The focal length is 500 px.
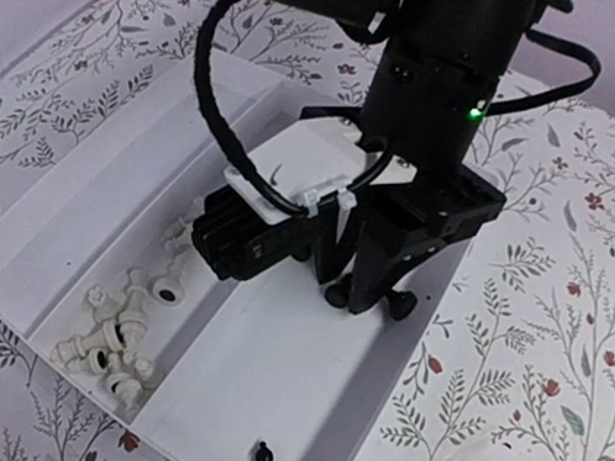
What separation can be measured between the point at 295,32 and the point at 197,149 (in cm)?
18.7

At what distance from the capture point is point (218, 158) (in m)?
0.341

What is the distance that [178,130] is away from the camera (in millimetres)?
381

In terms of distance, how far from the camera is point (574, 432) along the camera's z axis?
0.852 feet

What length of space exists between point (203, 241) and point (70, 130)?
0.870 feet

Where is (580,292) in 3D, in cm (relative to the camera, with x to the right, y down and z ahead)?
(19.6, 4.2, 31.8)

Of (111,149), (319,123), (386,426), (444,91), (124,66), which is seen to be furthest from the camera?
(124,66)

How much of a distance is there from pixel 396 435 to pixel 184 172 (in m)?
0.209

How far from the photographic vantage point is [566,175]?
0.385 meters

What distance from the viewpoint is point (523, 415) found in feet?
0.875

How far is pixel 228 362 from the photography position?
0.904ft

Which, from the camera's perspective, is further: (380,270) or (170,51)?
(170,51)

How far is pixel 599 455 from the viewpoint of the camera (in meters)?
0.250

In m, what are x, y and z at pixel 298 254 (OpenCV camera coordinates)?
(-0.005, 0.015, 0.313)

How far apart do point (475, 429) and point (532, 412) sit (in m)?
0.041

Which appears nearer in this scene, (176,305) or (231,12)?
(176,305)

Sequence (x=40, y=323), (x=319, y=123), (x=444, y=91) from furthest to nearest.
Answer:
(x=40, y=323) > (x=319, y=123) > (x=444, y=91)

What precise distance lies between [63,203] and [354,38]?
237mm

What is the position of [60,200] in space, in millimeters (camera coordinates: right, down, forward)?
(-177, -24, 329)

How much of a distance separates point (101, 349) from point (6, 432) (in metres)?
0.081

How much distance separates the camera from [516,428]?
26.2 centimetres

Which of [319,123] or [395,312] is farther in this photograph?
[395,312]

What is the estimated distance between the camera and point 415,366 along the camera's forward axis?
28.2cm
